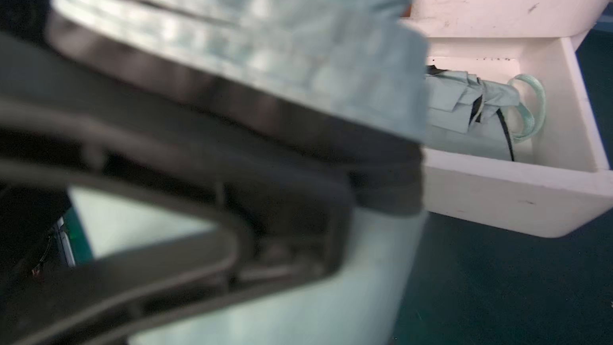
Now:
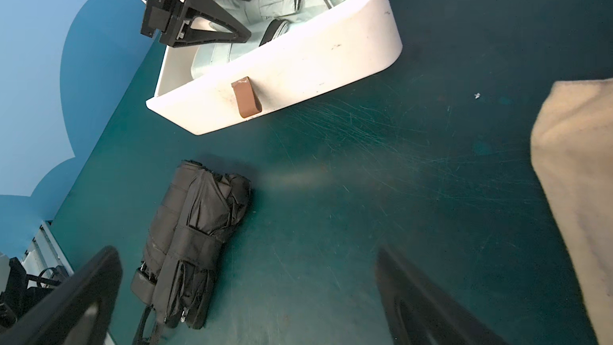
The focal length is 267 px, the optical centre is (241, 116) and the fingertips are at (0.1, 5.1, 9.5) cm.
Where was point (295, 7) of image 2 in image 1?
[468, 128]
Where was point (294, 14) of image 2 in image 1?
[463, 134]
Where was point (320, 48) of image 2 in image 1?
[509, 195]
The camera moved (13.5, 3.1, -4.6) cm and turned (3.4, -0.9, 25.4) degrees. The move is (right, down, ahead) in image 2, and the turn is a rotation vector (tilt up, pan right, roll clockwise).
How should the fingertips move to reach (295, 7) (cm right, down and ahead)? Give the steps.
In image 1: (468, 128)
Lens distortion: small
With the camera's turn undone = (468, 128) rotated by (-3.4, 0.9, -25.4) degrees = (460, 43)
Disparity in x = 460 - 295 = 165 px
Pixels from centre = 460 - 241 = 219 px
Depth = (focal length × move right - pixels from centre × move ahead) / disparity = (267 × 13.5 - 219 × (-4.6)) / 165 = (3604.5 - (-1007.4)) / 165 = 4611.9 / 165 = 28.0 cm
Right of the camera ≈ 5.6 cm
Down from the camera ≈ -10.5 cm
From the fingertips = (right, down, depth) - fingertips = (5.6, -10.5, 28.0) - (0.1, 5.1, 9.5) = (5.5, -15.6, 18.5) cm
Is that point where the fingertips would close? no
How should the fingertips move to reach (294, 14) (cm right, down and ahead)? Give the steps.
In image 1: (463, 134)
Lens distortion: small
With the camera's turn undone = (463, 134) rotated by (-3.4, 0.9, -25.4) degrees = (458, 51)
Disparity in x = 458 - 294 = 164 px
Pixels from centre = 458 - 241 = 217 px
Depth = (focal length × move right - pixels from centre × move ahead) / disparity = (267 × 13.5 - 217 × (-4.6)) / 164 = (3604.5 - (-998.2)) / 164 = 4602.7 / 164 = 28.1 cm
Right of the camera ≈ 5.5 cm
Down from the camera ≈ -9.9 cm
From the fingertips = (right, down, depth) - fingertips = (5.5, -9.9, 28.1) - (0.1, 5.1, 9.5) = (5.4, -15.0, 18.6) cm
Is that point where the fingertips would close? no
